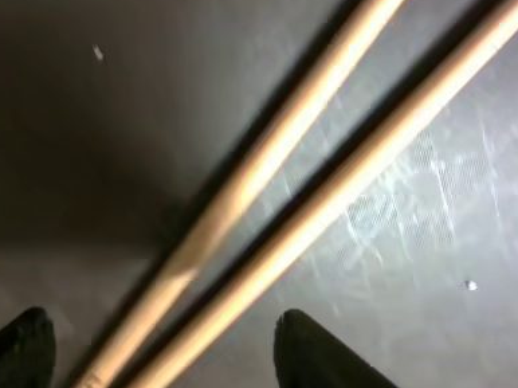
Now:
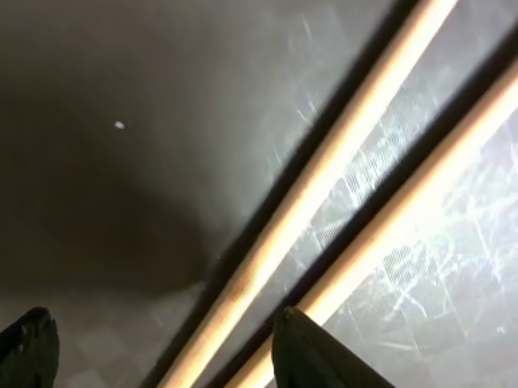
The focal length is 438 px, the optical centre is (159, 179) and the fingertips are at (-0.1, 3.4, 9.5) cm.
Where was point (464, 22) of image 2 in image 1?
out of view
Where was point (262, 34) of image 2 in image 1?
out of view
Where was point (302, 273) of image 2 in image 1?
[269, 215]
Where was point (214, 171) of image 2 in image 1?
[188, 107]
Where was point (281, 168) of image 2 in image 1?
[257, 106]
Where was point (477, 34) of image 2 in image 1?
out of view
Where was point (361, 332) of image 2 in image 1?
[321, 279]
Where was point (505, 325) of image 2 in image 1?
[453, 277]
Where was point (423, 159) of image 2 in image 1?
[394, 107]
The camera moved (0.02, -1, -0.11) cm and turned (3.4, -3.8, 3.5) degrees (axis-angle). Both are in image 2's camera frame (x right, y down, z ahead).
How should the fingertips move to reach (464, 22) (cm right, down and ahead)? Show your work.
Same point in image 1: out of view, so can't triangulate
Depth by eye ~ 9.5 cm
Right of the camera = (x - centre x) * depth / focal length = (464 - 159) * 9.5 / 438 = 6.6 cm
Down from the camera = (y - centre y) * depth / focal length = (22 - 179) * 9.5 / 438 = -3.4 cm
Offset = (right, down, depth) - fingertips = (6.6, -3.4, 9.5) - (-0.1, 3.4, 9.5) = (6.7, -6.8, 0.0) cm
Between the fingers? no
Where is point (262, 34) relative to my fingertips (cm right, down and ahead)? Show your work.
Same point in image 1: out of view, so can't triangulate
Depth by eye ~ 9.9 cm
Right of the camera = (x - centre x) * depth / focal length = (262 - 159) * 9.9 / 438 = 2.3 cm
Down from the camera = (y - centre y) * depth / focal length = (34 - 179) * 9.9 / 438 = -3.3 cm
Offset = (right, down, depth) - fingertips = (2.3, -3.3, 9.9) - (-0.1, 3.4, 9.5) = (2.4, -6.7, 0.4) cm
Between the fingers? no
